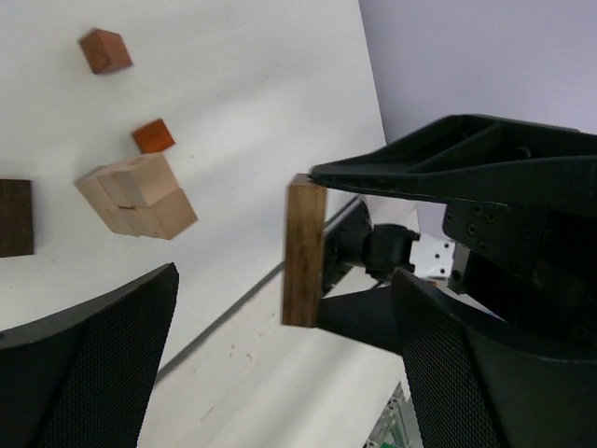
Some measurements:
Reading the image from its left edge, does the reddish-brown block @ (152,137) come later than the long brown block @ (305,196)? no
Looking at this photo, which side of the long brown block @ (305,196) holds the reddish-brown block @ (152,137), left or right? left
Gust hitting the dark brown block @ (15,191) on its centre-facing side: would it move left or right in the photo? left
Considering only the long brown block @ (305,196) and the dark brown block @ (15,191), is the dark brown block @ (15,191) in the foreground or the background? the background
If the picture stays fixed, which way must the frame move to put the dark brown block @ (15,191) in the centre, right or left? left
